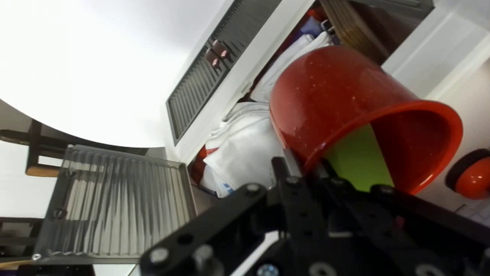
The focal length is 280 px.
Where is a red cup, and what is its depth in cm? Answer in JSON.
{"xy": [335, 94], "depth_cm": 15.0}
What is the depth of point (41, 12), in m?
0.608
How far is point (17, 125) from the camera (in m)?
1.052
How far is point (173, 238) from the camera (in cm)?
9.1
